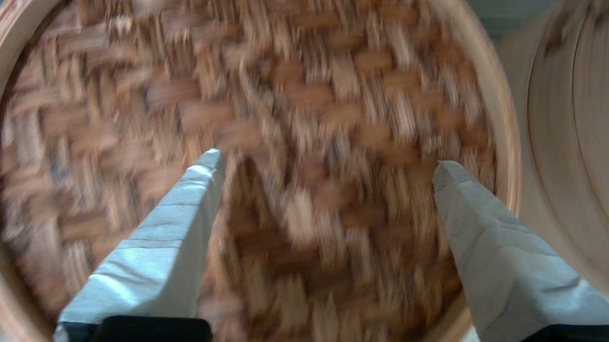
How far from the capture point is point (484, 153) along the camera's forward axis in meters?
0.172

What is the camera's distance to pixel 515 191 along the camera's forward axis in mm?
167

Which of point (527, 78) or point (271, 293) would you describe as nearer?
point (271, 293)

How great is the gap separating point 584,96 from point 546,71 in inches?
1.21

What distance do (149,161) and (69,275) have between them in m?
0.063

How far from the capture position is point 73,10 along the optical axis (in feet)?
0.502

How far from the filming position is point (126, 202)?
0.491ft

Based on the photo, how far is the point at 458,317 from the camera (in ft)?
0.519

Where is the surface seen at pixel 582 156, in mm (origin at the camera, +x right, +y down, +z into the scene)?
(157, -8, 182)

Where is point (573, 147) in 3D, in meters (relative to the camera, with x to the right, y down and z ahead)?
(0.154, -0.014, 0.186)

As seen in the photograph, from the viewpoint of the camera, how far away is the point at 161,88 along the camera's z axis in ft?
0.507

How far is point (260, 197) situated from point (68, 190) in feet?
0.288

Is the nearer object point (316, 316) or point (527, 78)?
point (316, 316)

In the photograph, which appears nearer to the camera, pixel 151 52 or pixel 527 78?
pixel 151 52

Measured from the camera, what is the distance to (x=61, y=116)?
0.490 ft

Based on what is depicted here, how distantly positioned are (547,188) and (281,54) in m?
0.187

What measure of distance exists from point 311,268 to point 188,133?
8.7 cm

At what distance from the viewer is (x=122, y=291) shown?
7.3 cm

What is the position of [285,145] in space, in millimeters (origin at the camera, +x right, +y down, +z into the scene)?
(-9, -12, 159)

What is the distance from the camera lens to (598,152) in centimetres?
17.5

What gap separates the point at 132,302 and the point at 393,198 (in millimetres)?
126
